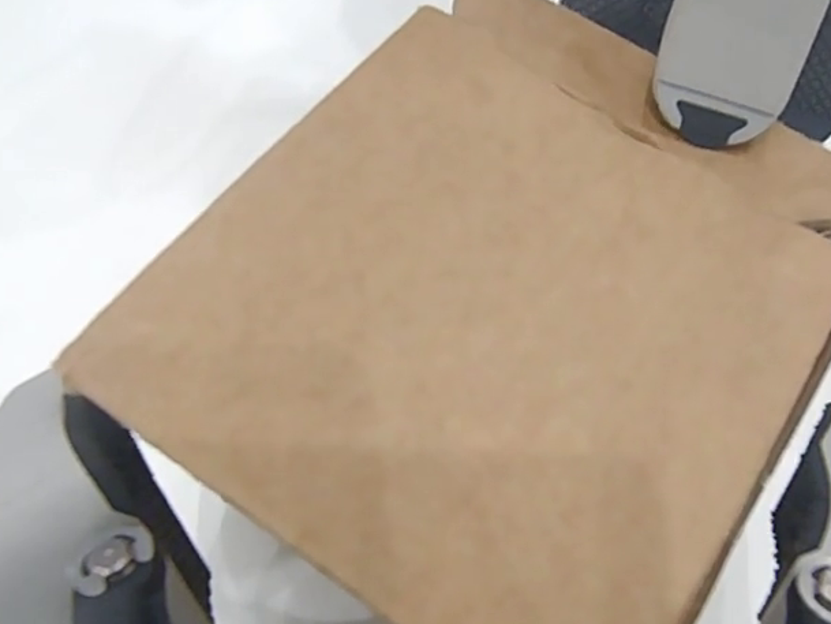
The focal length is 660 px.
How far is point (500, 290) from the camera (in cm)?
9.2
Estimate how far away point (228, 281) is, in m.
0.09
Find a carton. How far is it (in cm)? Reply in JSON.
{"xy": [459, 358], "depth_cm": 8.8}
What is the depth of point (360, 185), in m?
0.10
